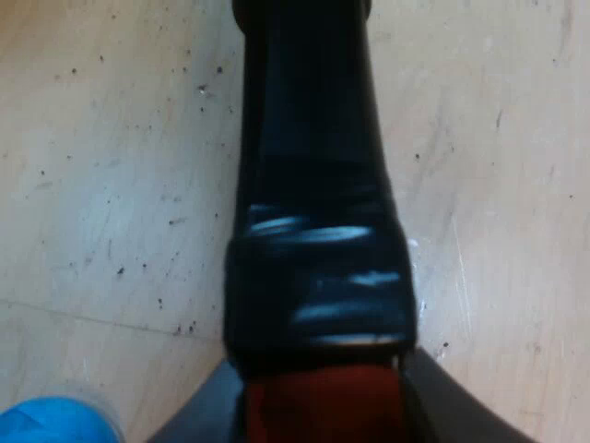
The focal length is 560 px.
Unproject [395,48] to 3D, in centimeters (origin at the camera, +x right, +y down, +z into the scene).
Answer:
(3.7, -7.6, 22.7)

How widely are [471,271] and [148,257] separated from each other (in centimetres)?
12.0

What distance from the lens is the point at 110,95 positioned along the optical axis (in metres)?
0.218

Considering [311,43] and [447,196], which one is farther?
[447,196]

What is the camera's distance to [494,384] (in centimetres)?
20.3

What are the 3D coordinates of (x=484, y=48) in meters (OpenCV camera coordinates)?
(0.074, -0.076, 0.229)

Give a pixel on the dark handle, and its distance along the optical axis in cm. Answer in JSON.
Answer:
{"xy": [309, 185], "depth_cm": 9.2}

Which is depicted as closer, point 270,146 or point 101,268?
point 270,146

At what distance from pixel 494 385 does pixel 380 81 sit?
0.123 meters

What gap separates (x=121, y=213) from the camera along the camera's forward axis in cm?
20.9

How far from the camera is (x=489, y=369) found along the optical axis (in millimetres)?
204

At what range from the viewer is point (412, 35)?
229mm

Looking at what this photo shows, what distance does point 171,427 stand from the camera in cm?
7.8

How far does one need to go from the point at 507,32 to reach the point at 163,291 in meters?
0.172

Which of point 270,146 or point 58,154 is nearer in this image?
point 270,146

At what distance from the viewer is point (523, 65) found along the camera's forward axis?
22.8 cm

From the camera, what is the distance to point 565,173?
0.722 feet

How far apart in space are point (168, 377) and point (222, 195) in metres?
0.069
